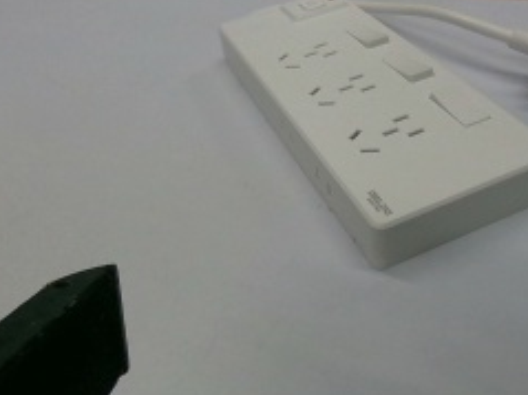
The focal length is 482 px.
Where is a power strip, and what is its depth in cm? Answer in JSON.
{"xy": [387, 118], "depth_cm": 22.0}
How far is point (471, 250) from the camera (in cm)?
19.6
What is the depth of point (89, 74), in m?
0.344
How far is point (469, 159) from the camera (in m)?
0.196
